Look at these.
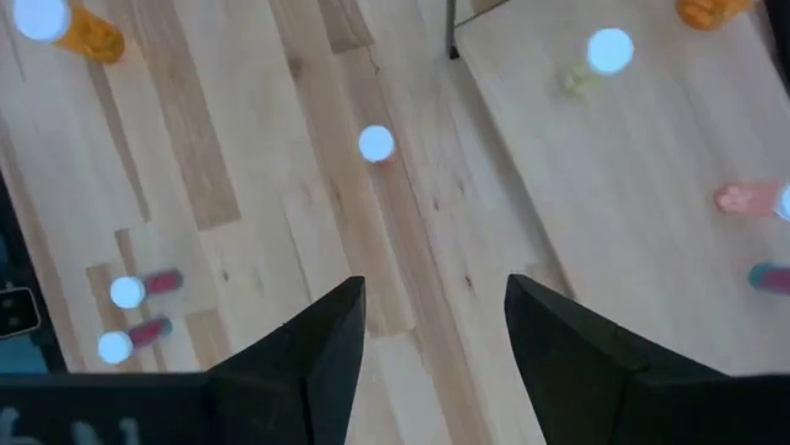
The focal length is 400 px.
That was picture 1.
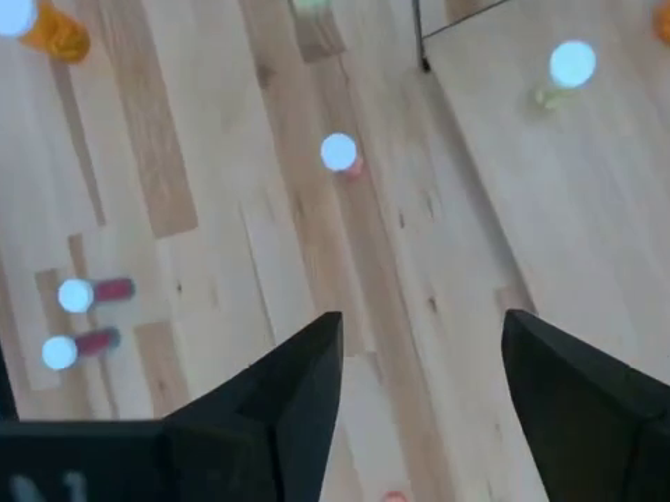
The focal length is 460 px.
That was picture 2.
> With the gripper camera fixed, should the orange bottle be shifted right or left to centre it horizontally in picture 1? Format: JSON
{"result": "right"}
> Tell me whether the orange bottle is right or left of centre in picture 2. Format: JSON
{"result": "left"}
